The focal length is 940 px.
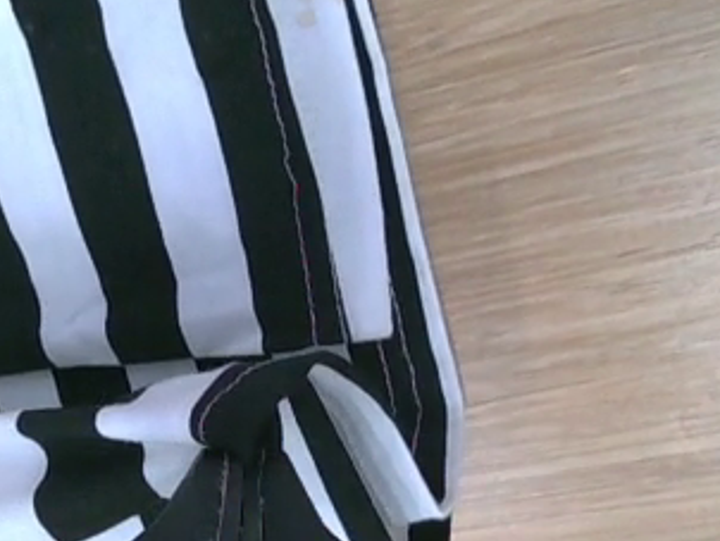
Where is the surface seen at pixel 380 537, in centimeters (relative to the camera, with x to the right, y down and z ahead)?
(0.4, 5.4, 18.6)

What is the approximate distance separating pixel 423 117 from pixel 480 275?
37mm

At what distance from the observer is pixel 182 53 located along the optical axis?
0.670ft

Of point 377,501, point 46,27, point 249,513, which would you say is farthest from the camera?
point 46,27

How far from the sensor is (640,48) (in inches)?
7.79

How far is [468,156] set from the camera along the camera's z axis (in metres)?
0.206

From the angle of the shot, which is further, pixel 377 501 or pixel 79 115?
pixel 79 115

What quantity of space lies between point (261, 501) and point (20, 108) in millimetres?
136

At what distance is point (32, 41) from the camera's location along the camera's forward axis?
0.680 feet

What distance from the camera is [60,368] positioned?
8.85 inches

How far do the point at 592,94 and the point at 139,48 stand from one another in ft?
0.316

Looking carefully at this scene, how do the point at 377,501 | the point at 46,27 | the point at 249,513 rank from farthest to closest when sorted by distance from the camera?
the point at 46,27 > the point at 377,501 > the point at 249,513

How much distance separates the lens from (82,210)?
0.704 feet

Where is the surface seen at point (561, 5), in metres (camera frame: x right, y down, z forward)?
(0.040, -0.053, 0.198)

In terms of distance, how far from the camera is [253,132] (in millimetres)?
205

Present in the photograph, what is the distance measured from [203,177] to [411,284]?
0.052 m

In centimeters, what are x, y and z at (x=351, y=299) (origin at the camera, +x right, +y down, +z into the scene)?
(-0.2, 0.6, 20.7)

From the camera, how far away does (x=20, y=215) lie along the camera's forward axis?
0.217 m

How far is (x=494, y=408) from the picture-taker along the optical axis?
21.9cm

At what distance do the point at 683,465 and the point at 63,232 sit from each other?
153 millimetres

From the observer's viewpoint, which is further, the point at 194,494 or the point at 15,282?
the point at 15,282

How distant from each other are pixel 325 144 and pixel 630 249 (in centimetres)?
6.9

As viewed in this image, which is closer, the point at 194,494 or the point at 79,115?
the point at 194,494
